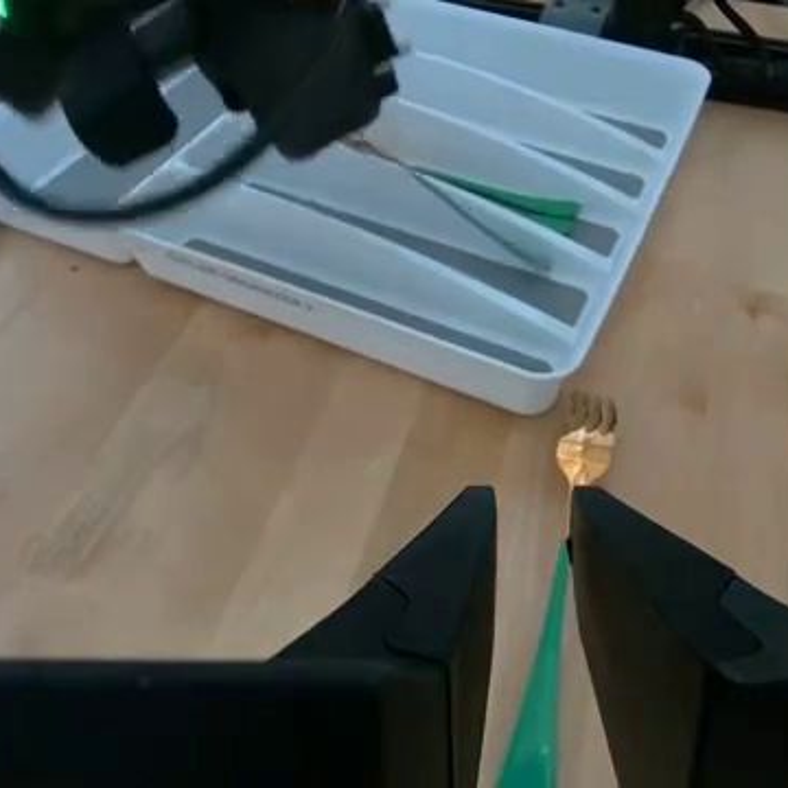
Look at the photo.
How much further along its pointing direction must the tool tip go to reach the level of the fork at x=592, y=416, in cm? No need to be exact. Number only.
23

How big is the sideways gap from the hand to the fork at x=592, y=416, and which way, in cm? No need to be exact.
right: 5

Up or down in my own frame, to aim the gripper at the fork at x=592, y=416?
down

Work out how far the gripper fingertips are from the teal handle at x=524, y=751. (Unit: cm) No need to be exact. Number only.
19

